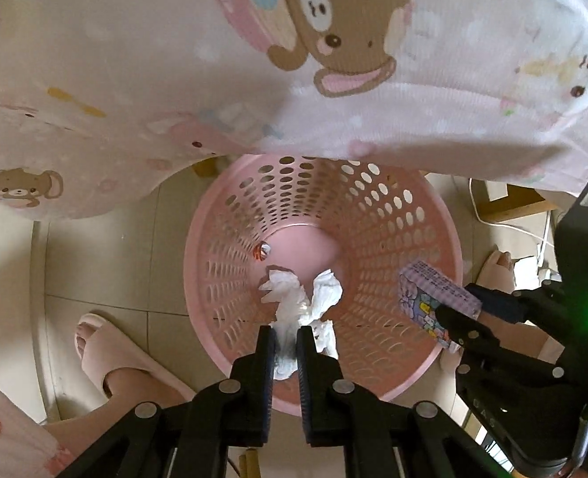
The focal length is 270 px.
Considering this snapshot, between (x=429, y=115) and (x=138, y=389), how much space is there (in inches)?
16.81

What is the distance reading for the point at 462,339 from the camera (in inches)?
5.18

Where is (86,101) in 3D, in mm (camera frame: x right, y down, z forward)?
(-87, -62, 80)

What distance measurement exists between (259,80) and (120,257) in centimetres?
41.7

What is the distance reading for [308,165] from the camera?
0.857 ft

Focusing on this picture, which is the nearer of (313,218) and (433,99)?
(433,99)

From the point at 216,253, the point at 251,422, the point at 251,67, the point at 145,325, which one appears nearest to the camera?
the point at 251,422

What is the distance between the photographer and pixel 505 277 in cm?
41.4

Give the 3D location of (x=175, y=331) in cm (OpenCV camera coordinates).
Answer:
(-18.9, 14.4, 38.8)

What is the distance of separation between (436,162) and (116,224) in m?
0.461

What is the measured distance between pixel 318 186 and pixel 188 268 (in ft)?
0.596

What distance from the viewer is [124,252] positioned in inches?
15.45

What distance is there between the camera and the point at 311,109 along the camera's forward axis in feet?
0.368

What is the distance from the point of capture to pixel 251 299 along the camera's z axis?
1.267 feet

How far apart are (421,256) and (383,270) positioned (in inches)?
3.34

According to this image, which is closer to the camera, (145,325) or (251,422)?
(251,422)

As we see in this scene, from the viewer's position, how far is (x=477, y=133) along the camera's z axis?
106 mm

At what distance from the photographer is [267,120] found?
4.78 inches

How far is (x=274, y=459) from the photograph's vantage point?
14.49 inches

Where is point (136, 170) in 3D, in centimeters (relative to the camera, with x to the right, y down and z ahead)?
(-16.0, -7.4, 24.0)

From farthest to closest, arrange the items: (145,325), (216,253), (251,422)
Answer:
1. (145,325)
2. (216,253)
3. (251,422)

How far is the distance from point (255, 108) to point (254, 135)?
0.025 m

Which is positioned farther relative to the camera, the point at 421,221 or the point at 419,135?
the point at 421,221
